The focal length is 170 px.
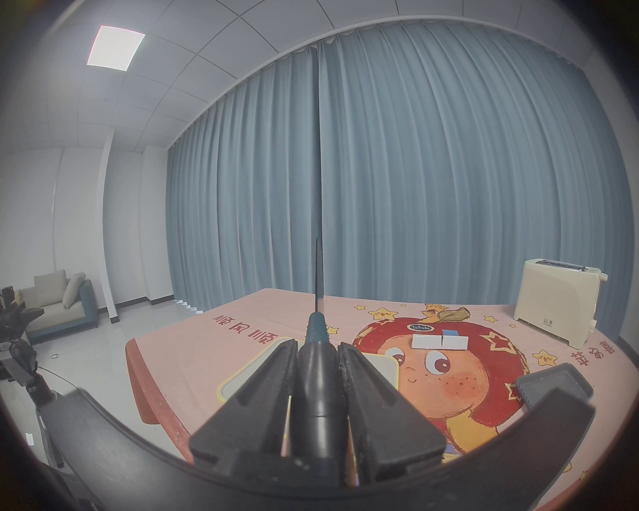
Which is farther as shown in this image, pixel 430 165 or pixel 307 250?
pixel 307 250

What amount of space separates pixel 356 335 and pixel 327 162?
1.05 m

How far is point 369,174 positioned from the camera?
99.9 centimetres

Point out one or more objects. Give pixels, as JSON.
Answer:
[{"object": "knife", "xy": [316, 285]}, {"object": "dark square dish", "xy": [552, 382]}]

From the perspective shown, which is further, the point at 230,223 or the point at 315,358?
the point at 230,223

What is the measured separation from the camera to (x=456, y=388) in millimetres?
175

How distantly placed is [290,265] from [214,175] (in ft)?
4.56

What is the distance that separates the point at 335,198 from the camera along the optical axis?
1080mm

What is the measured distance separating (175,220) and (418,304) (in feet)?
10.29

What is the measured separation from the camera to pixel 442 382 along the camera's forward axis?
19.4 centimetres

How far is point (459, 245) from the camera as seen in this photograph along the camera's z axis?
0.79 m

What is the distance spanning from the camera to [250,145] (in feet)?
4.40

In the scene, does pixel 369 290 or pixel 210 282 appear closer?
pixel 369 290

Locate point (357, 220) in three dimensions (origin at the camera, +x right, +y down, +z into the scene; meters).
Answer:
(0.234, -0.214, 1.029)

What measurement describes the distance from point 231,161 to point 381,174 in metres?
1.44

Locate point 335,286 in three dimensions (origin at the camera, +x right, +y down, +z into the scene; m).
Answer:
(0.108, 0.209, 1.142)

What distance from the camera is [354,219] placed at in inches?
40.63

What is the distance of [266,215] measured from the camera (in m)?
1.34
